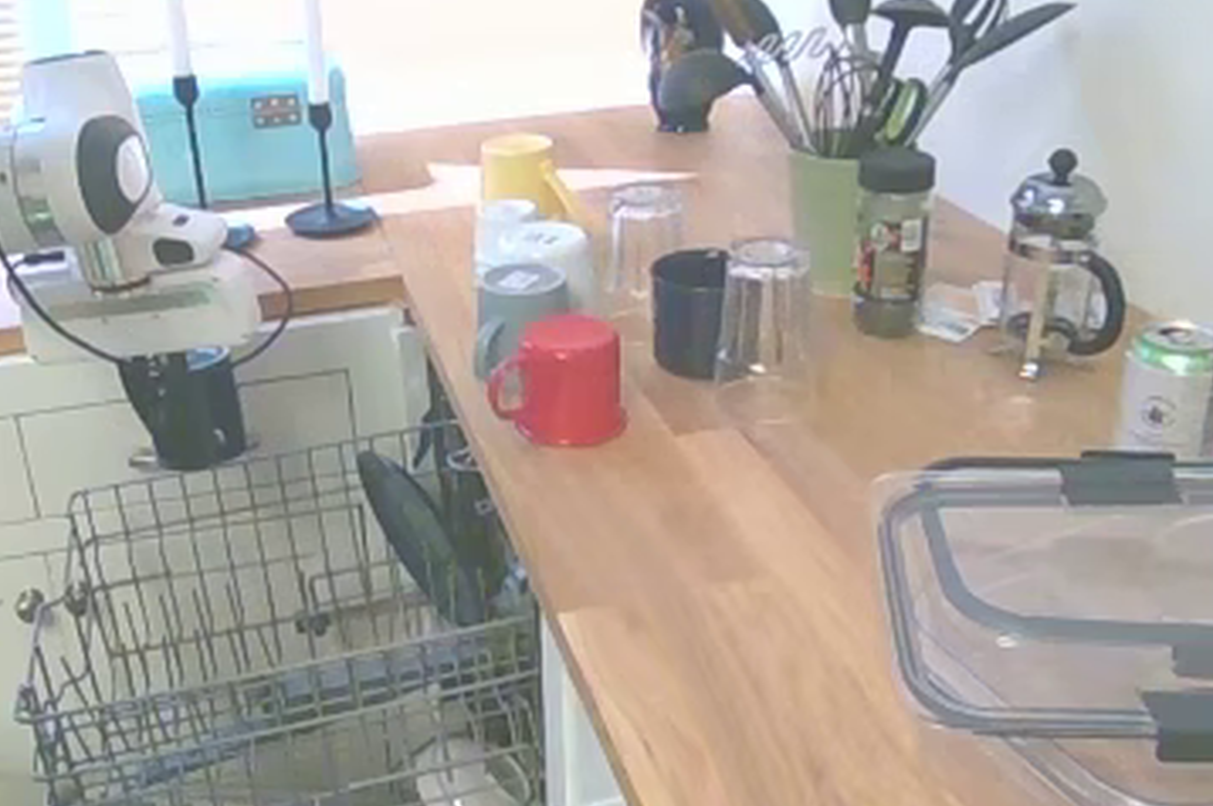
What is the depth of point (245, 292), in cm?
110.3
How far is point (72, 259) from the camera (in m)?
1.066
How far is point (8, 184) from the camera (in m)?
0.939
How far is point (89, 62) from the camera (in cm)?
101.1
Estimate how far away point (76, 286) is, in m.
1.099
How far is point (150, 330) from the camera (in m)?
1.107
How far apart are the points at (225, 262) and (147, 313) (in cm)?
8.0
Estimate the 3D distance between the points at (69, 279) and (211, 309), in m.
0.122
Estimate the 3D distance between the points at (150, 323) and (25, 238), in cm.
16.4
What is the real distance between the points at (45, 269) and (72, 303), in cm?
3.7
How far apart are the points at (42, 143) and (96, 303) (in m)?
0.198
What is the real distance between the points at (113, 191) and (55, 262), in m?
0.183
